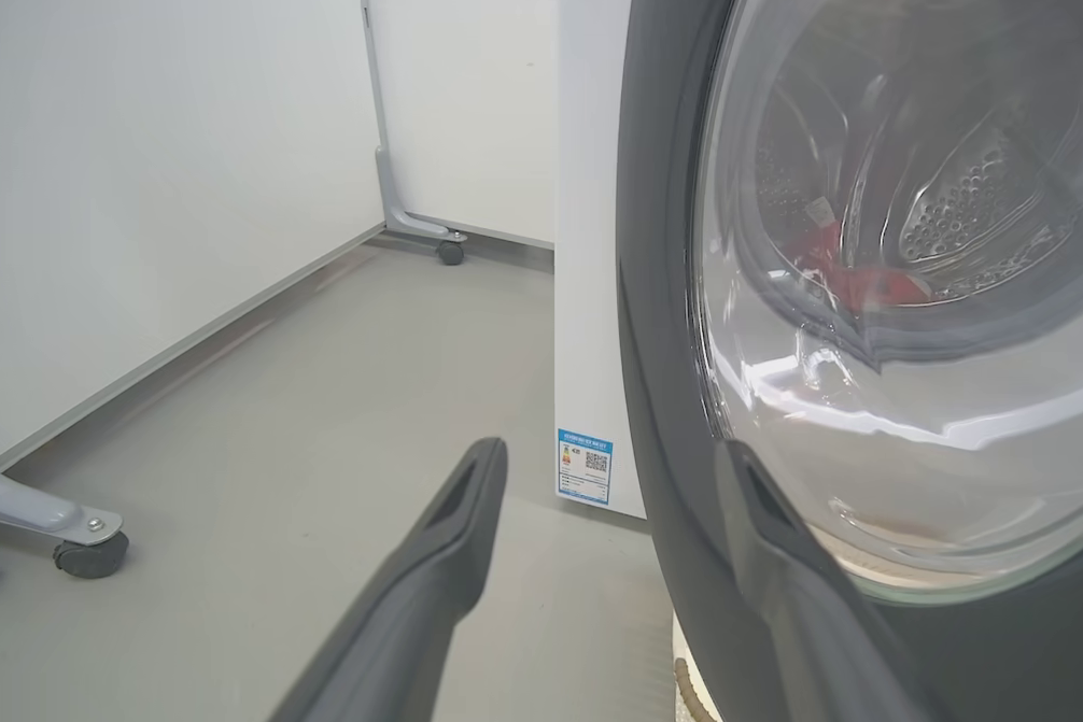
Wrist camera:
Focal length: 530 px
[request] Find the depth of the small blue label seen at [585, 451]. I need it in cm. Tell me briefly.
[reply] It's about 57.4 centimeters away.
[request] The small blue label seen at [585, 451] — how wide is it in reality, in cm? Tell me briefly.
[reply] Looks like 6.1 centimeters.
